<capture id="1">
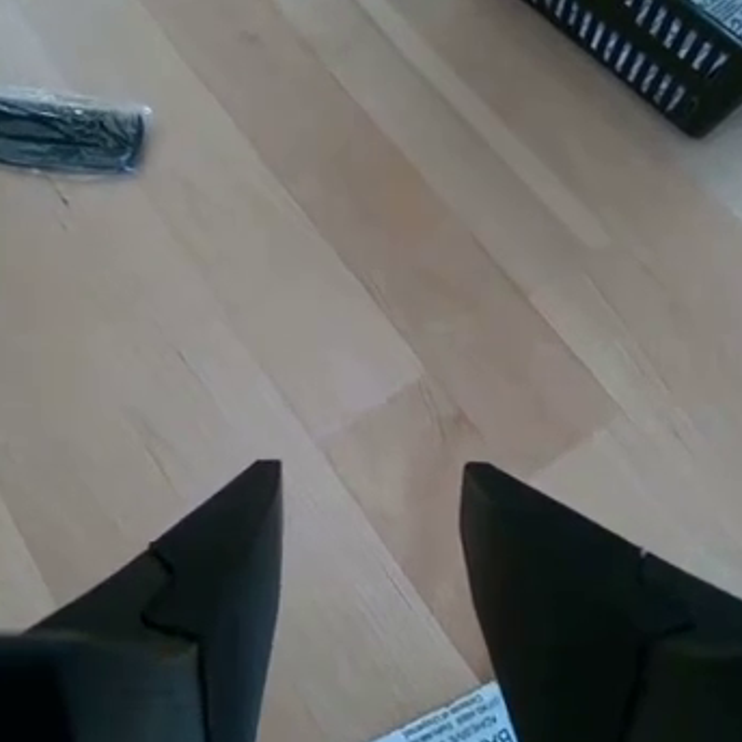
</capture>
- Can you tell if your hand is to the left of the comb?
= no
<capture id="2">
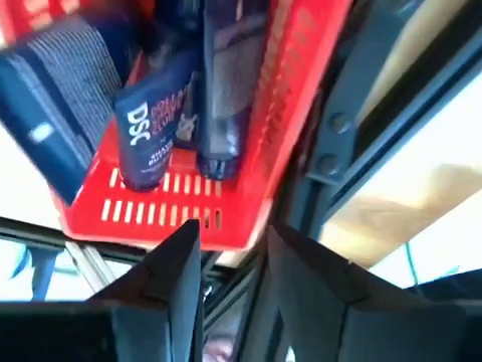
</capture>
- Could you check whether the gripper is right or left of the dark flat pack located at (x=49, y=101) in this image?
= right
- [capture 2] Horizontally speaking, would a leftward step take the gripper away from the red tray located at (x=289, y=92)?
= yes
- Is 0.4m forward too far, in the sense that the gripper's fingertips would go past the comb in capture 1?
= yes
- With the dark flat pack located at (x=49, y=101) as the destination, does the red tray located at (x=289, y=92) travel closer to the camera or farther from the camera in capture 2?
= closer
